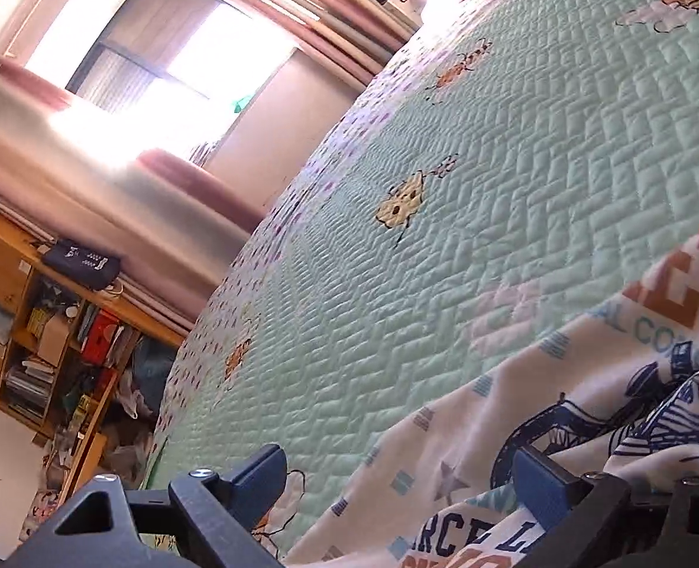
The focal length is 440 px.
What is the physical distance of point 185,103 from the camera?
2.781m

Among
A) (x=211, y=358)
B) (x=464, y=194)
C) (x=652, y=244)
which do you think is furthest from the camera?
(x=211, y=358)

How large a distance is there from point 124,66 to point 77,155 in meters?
1.101

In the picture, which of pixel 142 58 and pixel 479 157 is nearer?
pixel 479 157

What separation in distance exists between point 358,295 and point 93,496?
33.5cm

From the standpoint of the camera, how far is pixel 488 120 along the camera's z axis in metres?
0.390

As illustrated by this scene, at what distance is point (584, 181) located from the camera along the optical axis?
22.7 centimetres

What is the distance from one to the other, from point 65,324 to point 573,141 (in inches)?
94.19

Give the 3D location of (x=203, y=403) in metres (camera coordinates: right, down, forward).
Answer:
(-0.276, 0.213, 0.771)

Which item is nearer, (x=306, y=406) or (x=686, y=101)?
(x=686, y=101)

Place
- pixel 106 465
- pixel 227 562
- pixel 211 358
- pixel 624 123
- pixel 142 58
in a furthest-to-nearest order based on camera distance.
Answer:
pixel 142 58, pixel 106 465, pixel 211 358, pixel 624 123, pixel 227 562

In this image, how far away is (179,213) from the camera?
2214 mm

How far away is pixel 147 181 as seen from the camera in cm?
214.1

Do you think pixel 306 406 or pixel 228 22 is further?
pixel 228 22

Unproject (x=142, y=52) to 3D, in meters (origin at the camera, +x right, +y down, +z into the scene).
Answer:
(-1.516, -1.705, 2.624)

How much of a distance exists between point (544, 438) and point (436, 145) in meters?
0.402

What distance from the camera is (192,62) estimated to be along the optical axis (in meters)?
2.703

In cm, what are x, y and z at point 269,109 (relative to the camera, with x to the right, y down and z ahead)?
(-45.6, -97.2, 229.4)

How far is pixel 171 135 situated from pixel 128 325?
1.197 meters

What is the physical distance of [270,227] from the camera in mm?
1248

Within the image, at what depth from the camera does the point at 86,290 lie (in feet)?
6.429

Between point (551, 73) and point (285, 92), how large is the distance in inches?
86.18

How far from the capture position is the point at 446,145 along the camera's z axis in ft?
1.460
